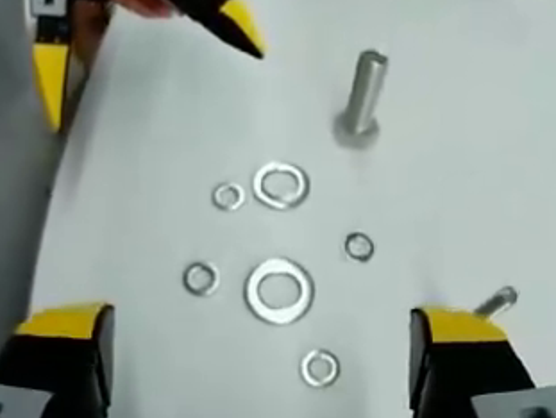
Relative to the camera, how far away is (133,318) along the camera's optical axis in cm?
18.0

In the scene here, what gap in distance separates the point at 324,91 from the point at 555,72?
1.077 ft

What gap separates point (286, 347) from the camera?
0.180m

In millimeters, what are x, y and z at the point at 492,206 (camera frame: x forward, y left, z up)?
(237, -151, -4)

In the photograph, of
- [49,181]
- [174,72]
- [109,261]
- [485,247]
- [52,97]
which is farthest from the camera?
[174,72]

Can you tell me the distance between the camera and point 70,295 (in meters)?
0.182

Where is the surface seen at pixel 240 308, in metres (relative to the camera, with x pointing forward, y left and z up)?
(0.190, 0.018, -0.051)

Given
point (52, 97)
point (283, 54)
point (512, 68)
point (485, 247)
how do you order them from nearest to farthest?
point (52, 97) < point (485, 247) < point (283, 54) < point (512, 68)

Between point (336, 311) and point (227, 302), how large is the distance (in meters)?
0.056

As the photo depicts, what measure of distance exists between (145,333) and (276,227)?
9.3 centimetres

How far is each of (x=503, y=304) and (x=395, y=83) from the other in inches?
9.02

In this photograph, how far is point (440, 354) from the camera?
8.8 centimetres

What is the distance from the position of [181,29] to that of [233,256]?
256 mm

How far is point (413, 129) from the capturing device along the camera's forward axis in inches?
10.87

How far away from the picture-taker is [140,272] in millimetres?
196

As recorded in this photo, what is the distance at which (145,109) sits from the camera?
0.884 ft

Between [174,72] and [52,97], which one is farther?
[174,72]

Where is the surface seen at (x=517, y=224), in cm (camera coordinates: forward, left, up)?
(23.0, -16.8, -1.7)

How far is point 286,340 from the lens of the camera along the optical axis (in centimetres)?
18.2

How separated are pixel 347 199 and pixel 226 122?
0.103 meters

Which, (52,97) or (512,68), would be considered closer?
(52,97)

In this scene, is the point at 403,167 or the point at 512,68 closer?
the point at 403,167

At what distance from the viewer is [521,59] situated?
365mm
